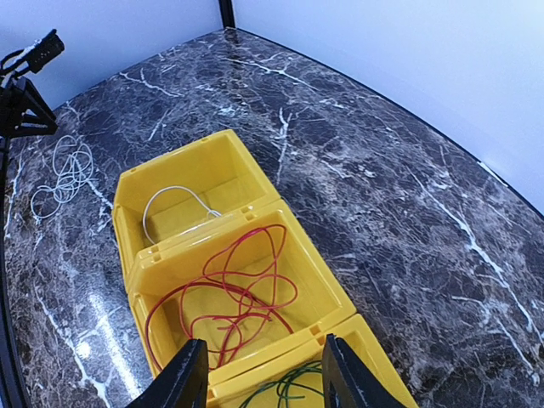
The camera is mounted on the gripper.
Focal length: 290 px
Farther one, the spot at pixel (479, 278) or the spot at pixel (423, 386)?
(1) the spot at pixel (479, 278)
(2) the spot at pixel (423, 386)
1
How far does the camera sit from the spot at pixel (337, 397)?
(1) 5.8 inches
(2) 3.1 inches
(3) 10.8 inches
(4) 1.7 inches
2
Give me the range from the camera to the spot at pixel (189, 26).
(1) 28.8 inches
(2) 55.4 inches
1
